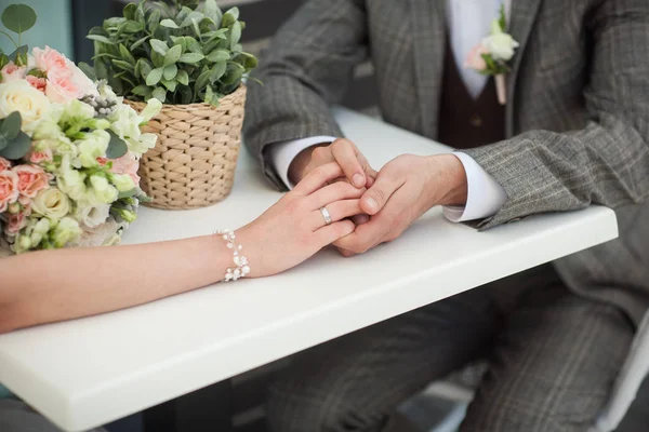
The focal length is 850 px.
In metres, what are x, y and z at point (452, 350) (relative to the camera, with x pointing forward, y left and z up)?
(1.68, -0.25, -0.27)

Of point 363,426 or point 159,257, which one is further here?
point 363,426

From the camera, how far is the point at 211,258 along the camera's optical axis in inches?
40.1

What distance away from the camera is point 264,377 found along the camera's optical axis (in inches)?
85.4

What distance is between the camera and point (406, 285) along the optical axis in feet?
3.38

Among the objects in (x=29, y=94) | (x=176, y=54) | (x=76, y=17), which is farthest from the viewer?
(x=76, y=17)

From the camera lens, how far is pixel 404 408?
239 cm

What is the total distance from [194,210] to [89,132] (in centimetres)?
28

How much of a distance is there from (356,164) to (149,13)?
0.36 meters

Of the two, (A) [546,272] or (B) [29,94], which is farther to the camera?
(A) [546,272]

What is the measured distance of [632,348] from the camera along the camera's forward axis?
1.43 meters

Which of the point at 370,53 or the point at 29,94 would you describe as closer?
the point at 29,94

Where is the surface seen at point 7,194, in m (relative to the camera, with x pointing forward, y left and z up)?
(0.92, 0.35, 0.02)

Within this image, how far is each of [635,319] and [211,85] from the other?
35.3 inches

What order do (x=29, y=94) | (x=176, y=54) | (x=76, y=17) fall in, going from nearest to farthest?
(x=29, y=94)
(x=176, y=54)
(x=76, y=17)

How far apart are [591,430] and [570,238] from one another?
0.48 meters

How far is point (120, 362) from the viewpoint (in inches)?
33.5

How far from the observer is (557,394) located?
57.3 inches

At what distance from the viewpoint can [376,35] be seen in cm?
168

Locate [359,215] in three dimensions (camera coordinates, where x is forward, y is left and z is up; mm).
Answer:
(1137, -47, 1)

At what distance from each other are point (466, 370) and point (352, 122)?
0.84 metres

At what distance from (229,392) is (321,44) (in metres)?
0.69

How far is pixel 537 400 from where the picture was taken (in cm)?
146
